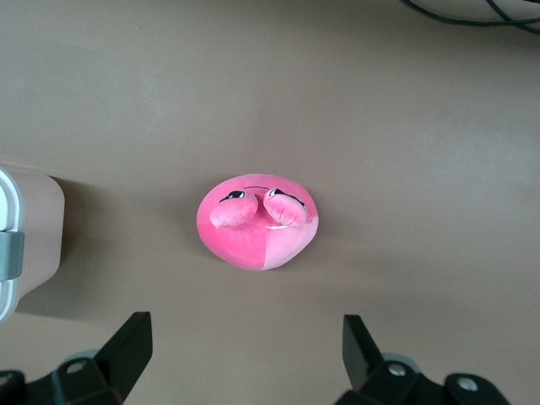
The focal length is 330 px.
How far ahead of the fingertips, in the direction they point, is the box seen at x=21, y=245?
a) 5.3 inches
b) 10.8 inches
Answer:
b)
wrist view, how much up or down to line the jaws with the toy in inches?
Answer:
0.4 inches up
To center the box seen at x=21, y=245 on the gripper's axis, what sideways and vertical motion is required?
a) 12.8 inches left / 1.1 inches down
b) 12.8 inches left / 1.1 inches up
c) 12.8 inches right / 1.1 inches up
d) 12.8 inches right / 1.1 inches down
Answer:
a)
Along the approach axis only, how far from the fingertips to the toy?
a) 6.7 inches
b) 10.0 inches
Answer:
b)
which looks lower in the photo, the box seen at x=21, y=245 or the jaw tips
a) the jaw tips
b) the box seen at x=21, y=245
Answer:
a)
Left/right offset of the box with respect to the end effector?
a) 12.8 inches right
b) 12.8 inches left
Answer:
b)
